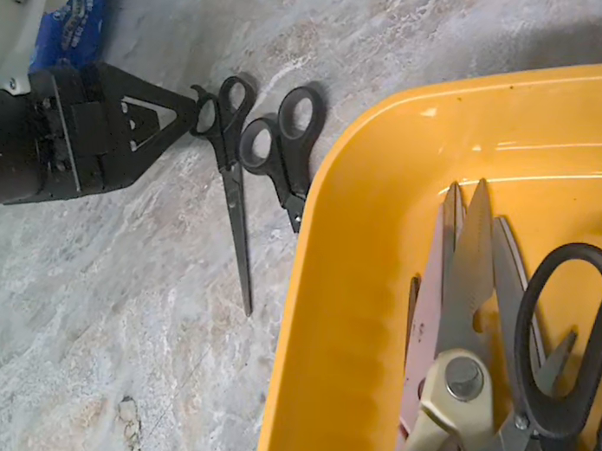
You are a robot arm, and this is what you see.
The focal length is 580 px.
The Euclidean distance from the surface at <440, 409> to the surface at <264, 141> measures 19.6 cm.
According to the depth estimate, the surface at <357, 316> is 25.5 cm from the camera.
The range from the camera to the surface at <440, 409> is 22.1 cm.
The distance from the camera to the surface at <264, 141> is 36.3 cm.
